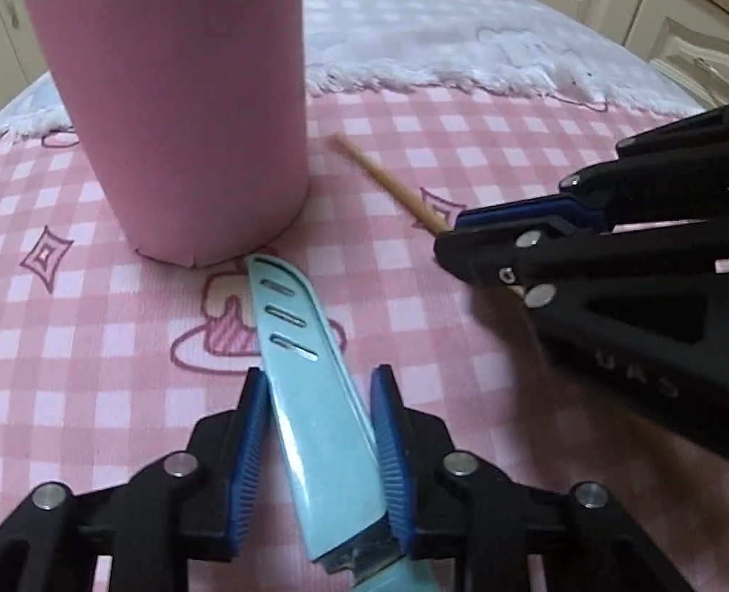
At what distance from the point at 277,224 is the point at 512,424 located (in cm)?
10.3

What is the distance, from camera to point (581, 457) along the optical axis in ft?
0.41

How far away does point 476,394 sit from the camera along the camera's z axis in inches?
5.21

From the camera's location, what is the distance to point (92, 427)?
113mm

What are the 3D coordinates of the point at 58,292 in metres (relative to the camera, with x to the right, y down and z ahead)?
(-0.112, 0.000, 0.134)

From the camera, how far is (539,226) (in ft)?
0.37

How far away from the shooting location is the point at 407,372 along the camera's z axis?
135mm

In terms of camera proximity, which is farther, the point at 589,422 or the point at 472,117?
the point at 472,117

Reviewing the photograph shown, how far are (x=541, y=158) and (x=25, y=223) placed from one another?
0.24m

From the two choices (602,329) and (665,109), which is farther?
(665,109)

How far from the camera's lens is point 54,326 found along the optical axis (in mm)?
127

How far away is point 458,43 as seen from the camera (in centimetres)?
24.1

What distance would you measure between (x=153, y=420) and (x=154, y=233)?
61 mm

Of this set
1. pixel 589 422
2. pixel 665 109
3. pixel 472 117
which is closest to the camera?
pixel 589 422

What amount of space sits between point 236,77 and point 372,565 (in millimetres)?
127

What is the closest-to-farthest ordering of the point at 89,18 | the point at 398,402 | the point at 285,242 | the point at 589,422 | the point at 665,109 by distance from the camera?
the point at 89,18 < the point at 398,402 < the point at 589,422 < the point at 285,242 < the point at 665,109

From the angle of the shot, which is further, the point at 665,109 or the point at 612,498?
the point at 665,109

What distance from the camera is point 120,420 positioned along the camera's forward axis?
11.6 cm

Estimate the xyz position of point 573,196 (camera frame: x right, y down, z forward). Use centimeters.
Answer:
(6.3, -2.9, 11.9)

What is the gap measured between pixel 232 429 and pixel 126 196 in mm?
79

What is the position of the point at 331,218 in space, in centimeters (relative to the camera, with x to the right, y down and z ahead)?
(-1.2, -2.9, 16.2)

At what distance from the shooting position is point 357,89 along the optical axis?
207 millimetres
